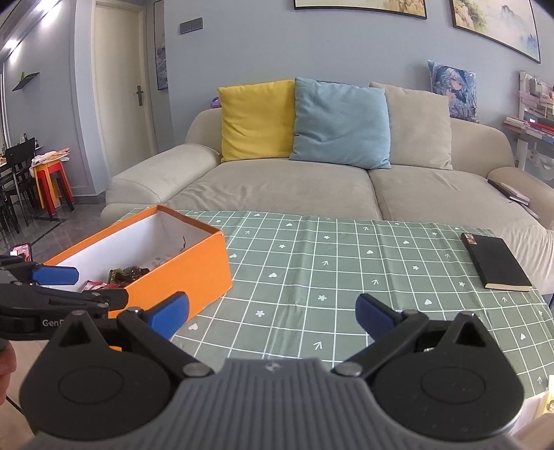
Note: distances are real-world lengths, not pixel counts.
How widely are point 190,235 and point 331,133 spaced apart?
815 mm

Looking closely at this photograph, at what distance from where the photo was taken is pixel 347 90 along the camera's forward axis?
1013 millimetres

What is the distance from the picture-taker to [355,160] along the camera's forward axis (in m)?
1.012

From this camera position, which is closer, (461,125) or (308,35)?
(461,125)

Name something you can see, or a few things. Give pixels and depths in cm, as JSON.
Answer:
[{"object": "black notebook", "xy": [495, 263], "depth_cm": 41.9}]

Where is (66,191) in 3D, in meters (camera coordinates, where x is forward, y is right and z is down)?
(1.845, -1.968, -0.395)

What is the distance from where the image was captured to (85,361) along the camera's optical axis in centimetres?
4.9

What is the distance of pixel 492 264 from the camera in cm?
41.6

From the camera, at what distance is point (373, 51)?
43.25 inches

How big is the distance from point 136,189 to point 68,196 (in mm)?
1771

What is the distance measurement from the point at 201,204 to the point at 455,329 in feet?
2.589

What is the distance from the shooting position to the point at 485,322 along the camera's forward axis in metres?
0.313

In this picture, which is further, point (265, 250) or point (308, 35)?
point (308, 35)

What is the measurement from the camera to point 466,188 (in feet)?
2.559

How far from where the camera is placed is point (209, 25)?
118.8cm

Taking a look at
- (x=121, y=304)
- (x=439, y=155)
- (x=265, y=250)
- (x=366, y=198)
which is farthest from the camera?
(x=439, y=155)

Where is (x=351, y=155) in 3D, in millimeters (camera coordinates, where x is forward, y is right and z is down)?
(1014, 320, -322)

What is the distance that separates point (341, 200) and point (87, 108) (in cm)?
225.9
